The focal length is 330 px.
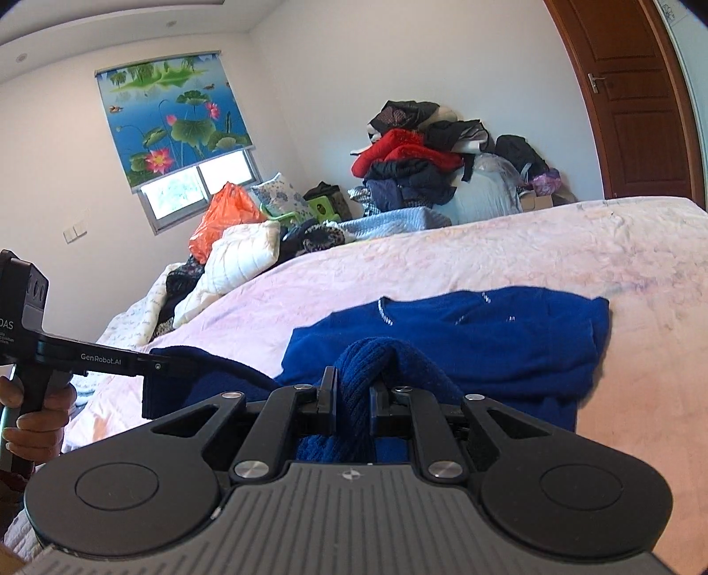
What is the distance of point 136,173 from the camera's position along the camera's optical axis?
77.79 inches

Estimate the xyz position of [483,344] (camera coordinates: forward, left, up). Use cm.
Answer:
(34.7, -15.0, -5.7)

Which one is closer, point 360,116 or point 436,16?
point 436,16

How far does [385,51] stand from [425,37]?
0.36m

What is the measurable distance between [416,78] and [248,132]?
5.159ft

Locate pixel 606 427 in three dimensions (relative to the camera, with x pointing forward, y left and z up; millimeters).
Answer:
(190, -207, -107)

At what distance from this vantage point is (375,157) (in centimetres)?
195.5

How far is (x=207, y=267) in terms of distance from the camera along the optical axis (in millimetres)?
1123

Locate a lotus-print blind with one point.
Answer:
(173, 120)

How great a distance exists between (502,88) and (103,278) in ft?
10.12

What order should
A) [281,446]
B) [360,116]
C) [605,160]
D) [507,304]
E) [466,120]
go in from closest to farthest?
[281,446] < [507,304] < [605,160] < [466,120] < [360,116]

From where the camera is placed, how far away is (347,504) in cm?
4.7

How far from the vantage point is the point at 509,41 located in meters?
1.57

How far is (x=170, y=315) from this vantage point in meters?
1.15

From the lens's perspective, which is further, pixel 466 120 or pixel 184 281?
pixel 466 120

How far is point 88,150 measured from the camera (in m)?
1.65

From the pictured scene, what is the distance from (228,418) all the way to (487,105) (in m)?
2.52

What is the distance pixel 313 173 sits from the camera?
3.11 meters
